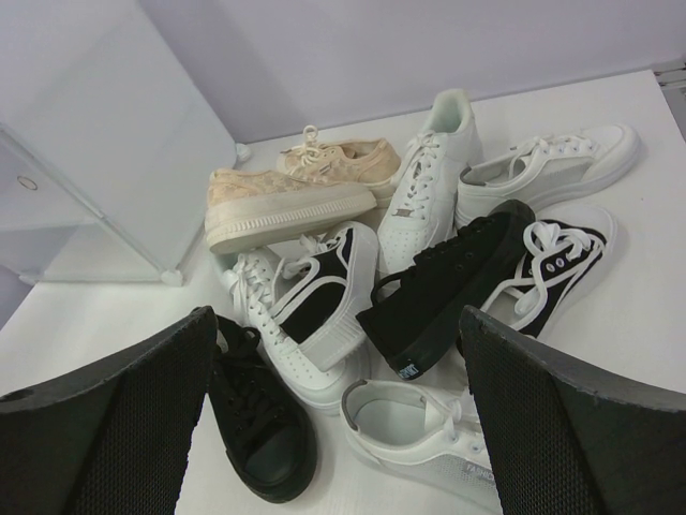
Is the gripper's left side, from the camera's view, the side facing the white shoe at pixel (547,171)?
=> No.
If the white shoe at pixel (547,171) and the black shoe at pixel (411,326) were accidentally swapped, on which side of the black shoe at pixel (411,326) would the white shoe at pixel (547,171) then be, right or left?
=> Left.
